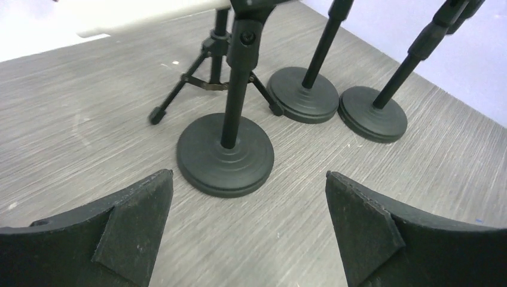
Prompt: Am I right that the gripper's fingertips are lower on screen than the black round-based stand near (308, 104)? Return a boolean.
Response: True.

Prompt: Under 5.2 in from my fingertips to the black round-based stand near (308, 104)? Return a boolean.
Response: False

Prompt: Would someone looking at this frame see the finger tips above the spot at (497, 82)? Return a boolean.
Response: False.

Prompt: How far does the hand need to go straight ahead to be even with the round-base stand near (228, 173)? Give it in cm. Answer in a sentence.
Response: The forward distance from the fingertips along the gripper's pointing direction to the round-base stand near (228, 173) is 7.0 cm.

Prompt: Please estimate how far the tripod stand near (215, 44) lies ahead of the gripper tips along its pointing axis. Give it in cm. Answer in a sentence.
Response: The approach-axis offset between the TCP and the tripod stand near (215, 44) is 19.1 cm.

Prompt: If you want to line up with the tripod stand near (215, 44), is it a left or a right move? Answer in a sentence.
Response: To line up with the tripod stand near (215, 44), the gripper must shift left.

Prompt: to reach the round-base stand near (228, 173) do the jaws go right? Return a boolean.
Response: False

